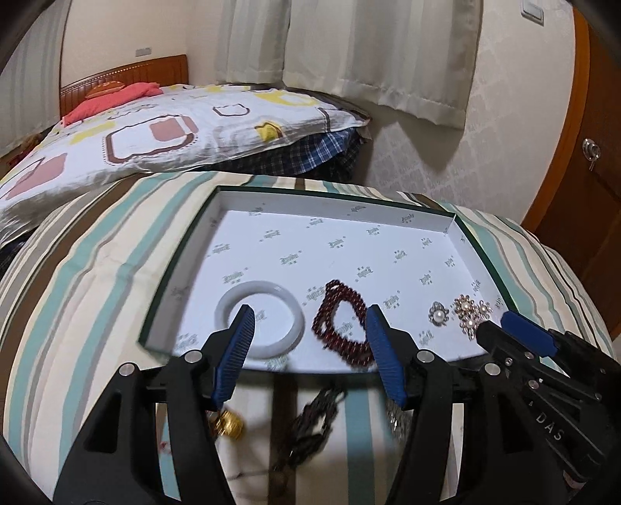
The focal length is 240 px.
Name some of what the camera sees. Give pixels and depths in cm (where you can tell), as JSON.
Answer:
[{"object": "dark red bead bracelet", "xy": [340, 296]}, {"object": "striped cloth", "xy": [97, 272]}, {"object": "white bangle", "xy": [280, 295]}, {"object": "pearl ring", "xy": [439, 314]}, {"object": "shallow white box lid", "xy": [388, 211], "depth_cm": 29.9}, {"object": "wooden door", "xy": [582, 163]}]

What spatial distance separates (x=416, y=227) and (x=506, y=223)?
0.351m

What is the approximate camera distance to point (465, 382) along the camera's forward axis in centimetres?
6.2

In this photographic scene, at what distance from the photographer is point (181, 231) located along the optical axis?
0.823ft

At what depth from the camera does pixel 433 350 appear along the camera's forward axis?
7.03 inches

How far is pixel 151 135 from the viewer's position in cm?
46.1

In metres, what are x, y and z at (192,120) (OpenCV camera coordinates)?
(-0.341, -0.376, 0.555)

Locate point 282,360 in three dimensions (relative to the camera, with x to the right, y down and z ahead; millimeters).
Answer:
(-21, 80, 162)

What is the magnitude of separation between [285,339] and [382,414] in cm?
9.3

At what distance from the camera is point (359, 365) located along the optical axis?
0.529ft

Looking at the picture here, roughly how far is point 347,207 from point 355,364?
19.2cm

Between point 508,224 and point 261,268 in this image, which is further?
point 508,224

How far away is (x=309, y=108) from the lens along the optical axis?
29.46 inches

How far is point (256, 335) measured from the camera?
0.571ft

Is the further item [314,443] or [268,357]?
[268,357]

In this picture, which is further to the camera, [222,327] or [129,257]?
[129,257]

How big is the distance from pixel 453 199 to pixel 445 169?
4.67 inches

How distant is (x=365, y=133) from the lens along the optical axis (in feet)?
2.875
